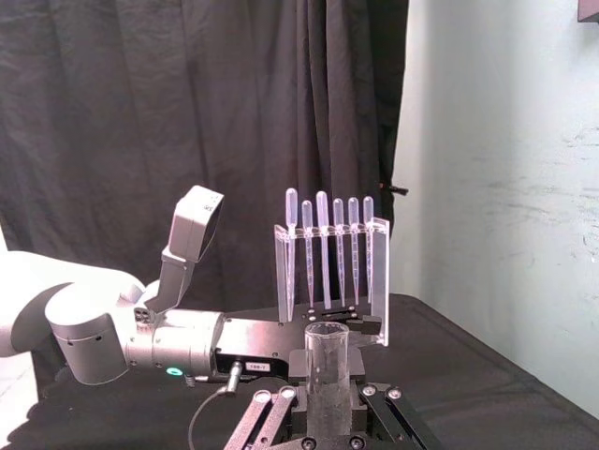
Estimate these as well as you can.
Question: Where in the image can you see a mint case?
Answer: I can't tell, because I don't see any mint case.

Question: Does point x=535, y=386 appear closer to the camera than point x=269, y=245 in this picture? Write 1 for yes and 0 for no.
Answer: 1

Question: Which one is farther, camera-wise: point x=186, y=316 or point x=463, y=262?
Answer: Point x=463, y=262

